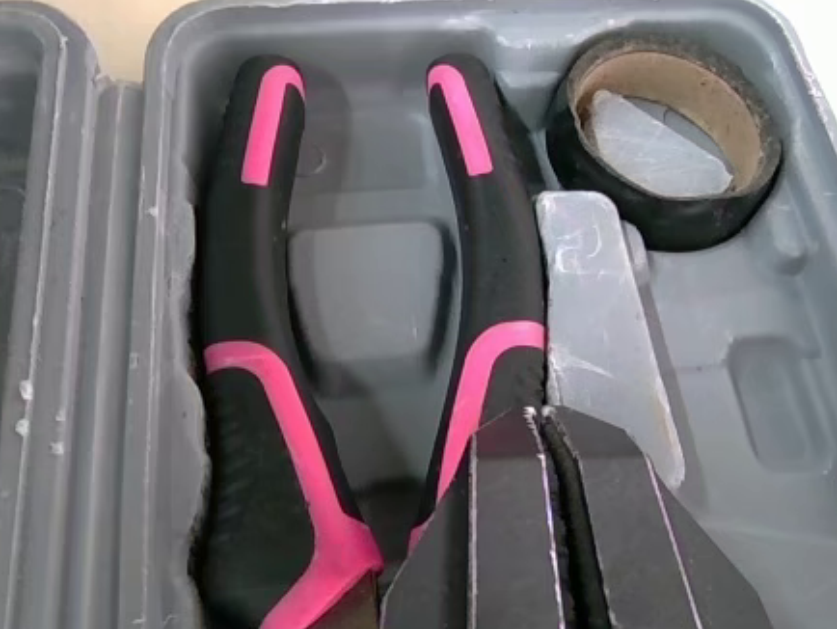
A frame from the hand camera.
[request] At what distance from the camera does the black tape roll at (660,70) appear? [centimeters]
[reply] 13.1 centimeters.
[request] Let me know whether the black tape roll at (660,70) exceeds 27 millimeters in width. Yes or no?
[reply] Yes.
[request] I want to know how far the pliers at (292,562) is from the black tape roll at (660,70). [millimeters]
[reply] 102 millimeters.
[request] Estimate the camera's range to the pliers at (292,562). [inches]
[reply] 3.4 inches.
